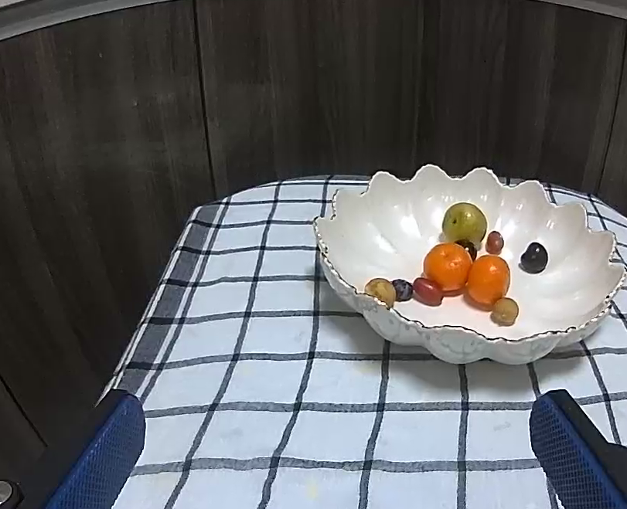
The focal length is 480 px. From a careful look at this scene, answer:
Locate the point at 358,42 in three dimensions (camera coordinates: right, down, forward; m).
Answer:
(0.071, -0.352, 0.726)

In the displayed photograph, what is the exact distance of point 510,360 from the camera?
0.323 metres

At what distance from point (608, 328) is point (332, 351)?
262 millimetres

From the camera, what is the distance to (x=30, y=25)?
1.353 ft

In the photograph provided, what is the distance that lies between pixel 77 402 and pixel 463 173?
788 mm

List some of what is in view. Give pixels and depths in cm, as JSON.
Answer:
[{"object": "dark plum", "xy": [533, 259], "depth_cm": 44.2}, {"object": "checked cloth", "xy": [343, 468], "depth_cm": 28.8}, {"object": "white scalloped bowl", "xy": [446, 328], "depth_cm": 29.9}, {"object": "green fruit", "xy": [465, 222], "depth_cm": 46.8}]

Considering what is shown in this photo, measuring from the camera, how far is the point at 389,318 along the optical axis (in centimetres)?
33.0

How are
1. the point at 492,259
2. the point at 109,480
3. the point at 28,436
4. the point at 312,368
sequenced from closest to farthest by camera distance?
the point at 109,480 < the point at 312,368 < the point at 492,259 < the point at 28,436

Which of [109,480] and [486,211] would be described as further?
[486,211]

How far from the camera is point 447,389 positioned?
0.343 m

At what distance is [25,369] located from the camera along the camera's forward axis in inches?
22.62

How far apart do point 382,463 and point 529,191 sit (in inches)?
13.72

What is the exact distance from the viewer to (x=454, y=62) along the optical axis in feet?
2.530

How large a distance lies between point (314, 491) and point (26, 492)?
239mm

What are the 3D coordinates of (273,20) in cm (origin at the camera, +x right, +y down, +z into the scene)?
(-6.0, -33.1, 61.2)

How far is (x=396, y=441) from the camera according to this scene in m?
0.305

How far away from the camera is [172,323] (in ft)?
1.348

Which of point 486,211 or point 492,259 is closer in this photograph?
point 492,259
